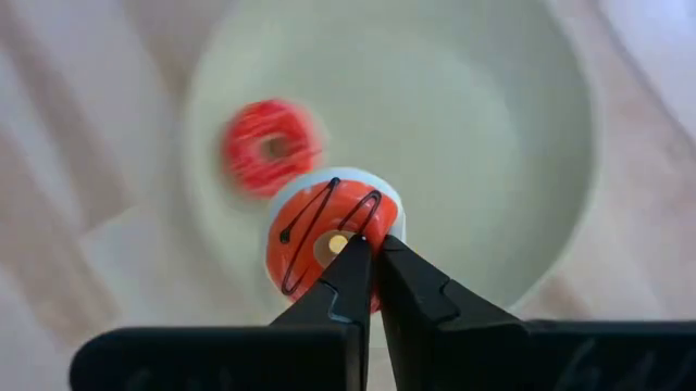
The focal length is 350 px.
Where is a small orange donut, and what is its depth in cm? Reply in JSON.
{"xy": [342, 205], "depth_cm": 10.4}
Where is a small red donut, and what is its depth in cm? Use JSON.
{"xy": [269, 126], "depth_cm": 17.9}
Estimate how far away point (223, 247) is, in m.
0.201
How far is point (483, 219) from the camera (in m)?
0.197
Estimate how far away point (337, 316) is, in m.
0.061
